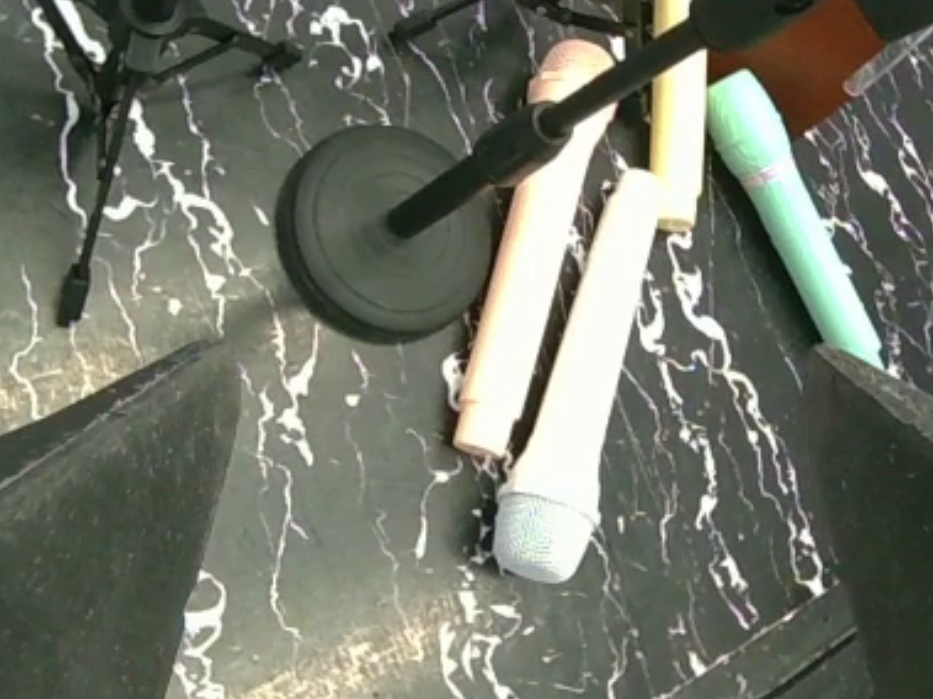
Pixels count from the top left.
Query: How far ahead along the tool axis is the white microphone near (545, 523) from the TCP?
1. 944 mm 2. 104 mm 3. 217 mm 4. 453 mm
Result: 2. 104 mm
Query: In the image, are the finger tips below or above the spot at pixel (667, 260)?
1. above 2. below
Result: 2. below
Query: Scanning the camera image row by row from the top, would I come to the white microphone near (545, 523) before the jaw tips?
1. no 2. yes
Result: 1. no
